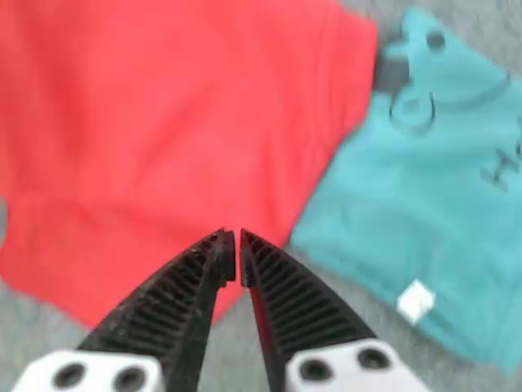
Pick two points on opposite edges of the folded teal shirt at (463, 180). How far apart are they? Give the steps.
True span: about 14.3 cm
Opposite edges: (399, 309), (516, 77)
Apparent span = sqrt((516 - 399)^2 + (309 - 77)^2) = 260 px
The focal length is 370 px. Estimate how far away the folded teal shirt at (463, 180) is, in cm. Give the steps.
Distance from the camera = focal length * true span / apparent span = 370 * 14.3 / 260 = 20.4 cm
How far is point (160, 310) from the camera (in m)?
0.09
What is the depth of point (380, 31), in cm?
20.6
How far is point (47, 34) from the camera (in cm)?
17.8
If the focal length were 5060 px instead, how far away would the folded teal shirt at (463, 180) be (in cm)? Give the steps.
Distance from the camera = focal length * true span / apparent span = 5060 * 14.3 / 260 = 278.3 cm
